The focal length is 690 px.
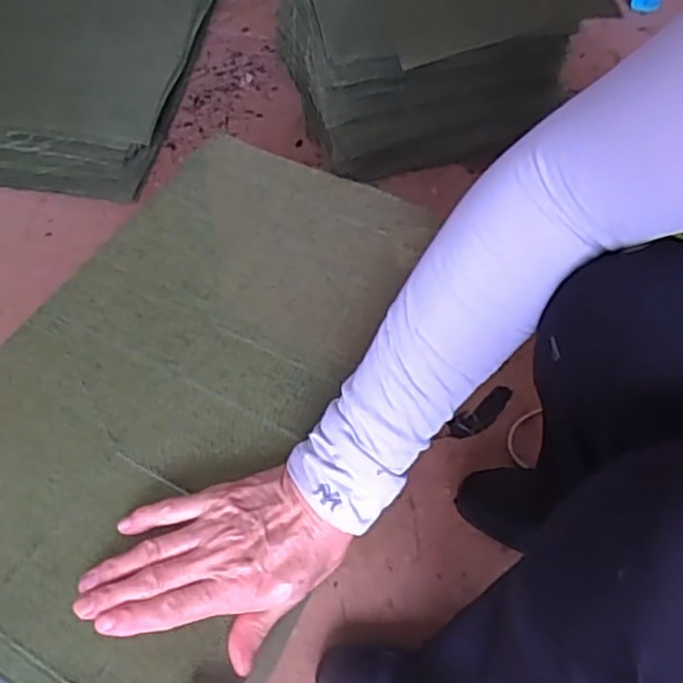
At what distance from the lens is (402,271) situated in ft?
1.874

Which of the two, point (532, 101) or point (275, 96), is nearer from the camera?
point (532, 101)

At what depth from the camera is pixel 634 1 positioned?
1329mm

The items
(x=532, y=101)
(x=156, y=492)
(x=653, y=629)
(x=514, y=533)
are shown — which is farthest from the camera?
(x=532, y=101)

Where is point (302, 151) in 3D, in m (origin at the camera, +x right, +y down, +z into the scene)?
(-0.063, -0.294, 1.078)

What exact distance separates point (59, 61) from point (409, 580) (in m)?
1.056

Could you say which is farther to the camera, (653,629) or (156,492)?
(156,492)

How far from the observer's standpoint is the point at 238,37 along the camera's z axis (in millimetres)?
1228

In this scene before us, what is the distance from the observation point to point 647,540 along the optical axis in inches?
9.04

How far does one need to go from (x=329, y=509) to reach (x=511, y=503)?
1.217 ft

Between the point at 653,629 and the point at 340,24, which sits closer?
the point at 653,629

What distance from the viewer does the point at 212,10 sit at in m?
1.249

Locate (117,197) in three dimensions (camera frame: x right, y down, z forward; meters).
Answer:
(-0.320, -0.206, 0.970)

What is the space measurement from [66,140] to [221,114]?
10.08 inches

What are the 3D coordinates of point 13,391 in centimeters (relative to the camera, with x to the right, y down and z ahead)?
(-23.6, 3.6, 48.1)

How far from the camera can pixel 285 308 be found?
1.787 feet

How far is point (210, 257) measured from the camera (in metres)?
0.572

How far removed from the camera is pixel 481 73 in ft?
3.126

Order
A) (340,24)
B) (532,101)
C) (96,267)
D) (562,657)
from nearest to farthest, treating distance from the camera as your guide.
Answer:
(562,657) < (96,267) < (340,24) < (532,101)

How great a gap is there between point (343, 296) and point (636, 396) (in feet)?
0.920

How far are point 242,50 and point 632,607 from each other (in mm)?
1185

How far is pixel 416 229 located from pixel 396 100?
0.427m

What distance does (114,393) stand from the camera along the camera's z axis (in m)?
0.489
